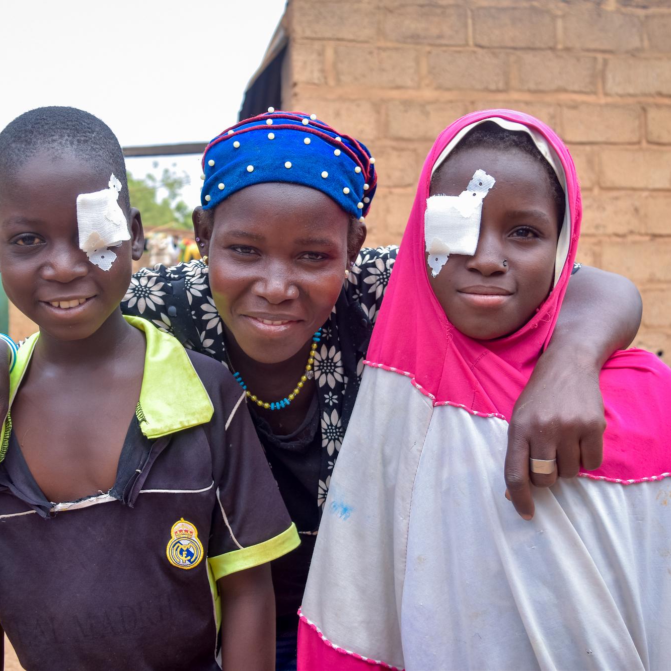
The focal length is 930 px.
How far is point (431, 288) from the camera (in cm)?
86.5
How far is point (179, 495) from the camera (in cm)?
85.8
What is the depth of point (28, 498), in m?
0.84
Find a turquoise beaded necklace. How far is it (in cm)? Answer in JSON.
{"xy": [297, 387], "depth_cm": 104.9}
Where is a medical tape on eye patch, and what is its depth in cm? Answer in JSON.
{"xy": [454, 222], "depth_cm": 82.0}
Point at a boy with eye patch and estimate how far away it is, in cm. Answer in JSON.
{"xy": [98, 454], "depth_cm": 86.4}
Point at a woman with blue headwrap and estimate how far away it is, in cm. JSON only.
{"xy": [308, 327], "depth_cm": 95.7}
